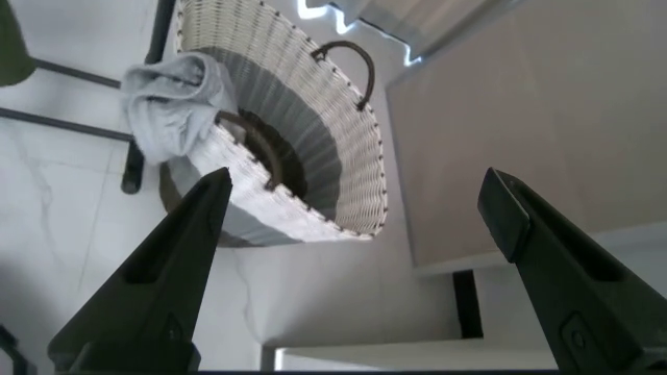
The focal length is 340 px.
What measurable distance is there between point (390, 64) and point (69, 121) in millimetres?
1241

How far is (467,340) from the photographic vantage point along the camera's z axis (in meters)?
1.156

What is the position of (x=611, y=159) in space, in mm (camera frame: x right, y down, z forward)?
(686, -66, 816)

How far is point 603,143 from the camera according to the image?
833 millimetres

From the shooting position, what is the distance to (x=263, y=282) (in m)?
0.910

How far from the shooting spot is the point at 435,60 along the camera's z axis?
1324 millimetres

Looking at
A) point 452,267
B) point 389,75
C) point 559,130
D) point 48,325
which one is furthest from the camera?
point 389,75

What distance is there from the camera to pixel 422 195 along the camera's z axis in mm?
1247

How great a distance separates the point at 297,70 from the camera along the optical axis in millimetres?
710

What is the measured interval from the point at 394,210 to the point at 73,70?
1045 millimetres

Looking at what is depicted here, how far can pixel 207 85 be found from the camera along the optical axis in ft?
1.370

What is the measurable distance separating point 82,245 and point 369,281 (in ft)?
2.565

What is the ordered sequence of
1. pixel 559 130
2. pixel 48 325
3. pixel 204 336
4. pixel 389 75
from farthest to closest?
pixel 389 75 → pixel 559 130 → pixel 204 336 → pixel 48 325

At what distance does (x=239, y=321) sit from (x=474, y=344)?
27.30 inches

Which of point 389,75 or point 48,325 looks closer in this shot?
point 48,325

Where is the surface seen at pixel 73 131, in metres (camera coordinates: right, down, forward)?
(-0.601, -0.129, 0.780)

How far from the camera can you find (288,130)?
0.858m

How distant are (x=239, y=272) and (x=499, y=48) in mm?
1076

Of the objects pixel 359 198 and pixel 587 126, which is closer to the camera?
pixel 359 198

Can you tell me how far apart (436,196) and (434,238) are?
0.147 metres

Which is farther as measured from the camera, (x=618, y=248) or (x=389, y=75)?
(x=389, y=75)

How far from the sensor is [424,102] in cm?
132.2

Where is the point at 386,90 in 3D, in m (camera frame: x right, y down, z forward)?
(0.241, -0.426, 1.483)
